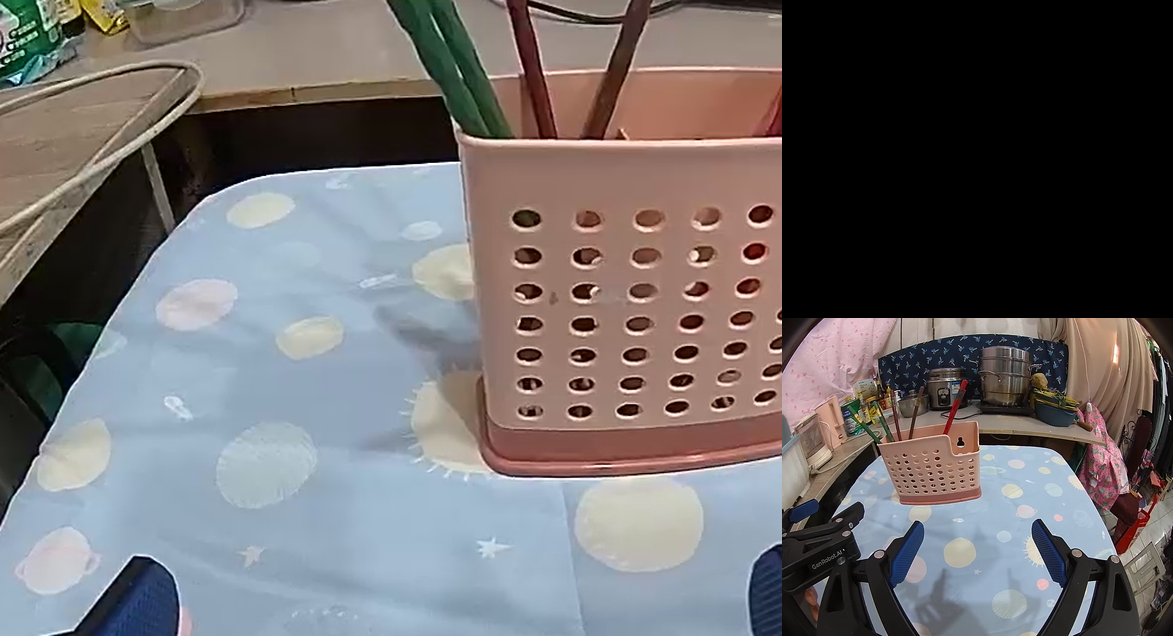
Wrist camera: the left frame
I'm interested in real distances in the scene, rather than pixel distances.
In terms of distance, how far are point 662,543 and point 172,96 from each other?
47.5cm

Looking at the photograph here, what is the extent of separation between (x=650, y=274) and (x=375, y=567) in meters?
0.148

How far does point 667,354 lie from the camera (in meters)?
0.247

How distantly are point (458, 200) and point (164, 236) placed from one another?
32.1 cm

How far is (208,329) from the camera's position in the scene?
15.49 inches

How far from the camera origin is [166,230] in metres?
0.656

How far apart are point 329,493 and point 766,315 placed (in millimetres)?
186

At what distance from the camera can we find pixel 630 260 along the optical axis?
0.224 metres

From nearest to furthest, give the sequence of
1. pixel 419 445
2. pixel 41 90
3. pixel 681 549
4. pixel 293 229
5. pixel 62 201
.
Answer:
pixel 681 549, pixel 419 445, pixel 62 201, pixel 293 229, pixel 41 90

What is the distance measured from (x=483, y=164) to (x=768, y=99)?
12.8 cm

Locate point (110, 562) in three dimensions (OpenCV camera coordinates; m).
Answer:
(-0.121, 0.102, 0.283)

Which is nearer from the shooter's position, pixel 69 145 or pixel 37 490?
pixel 37 490

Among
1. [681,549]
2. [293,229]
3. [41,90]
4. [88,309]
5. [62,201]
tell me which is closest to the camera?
[681,549]

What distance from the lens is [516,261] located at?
232 millimetres

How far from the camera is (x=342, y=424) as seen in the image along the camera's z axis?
0.328m

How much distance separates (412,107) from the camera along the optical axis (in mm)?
591

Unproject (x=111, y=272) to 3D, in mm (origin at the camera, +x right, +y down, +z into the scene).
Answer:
(-262, -43, 650)

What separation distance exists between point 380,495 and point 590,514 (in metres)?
0.085

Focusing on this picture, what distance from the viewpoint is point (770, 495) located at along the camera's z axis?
260 millimetres

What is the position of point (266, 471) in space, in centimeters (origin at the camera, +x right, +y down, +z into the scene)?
(-5.5, 6.7, 31.1)

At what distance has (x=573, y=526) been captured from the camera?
0.267 m

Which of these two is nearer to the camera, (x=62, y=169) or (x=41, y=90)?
(x=62, y=169)

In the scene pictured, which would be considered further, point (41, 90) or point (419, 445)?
point (41, 90)
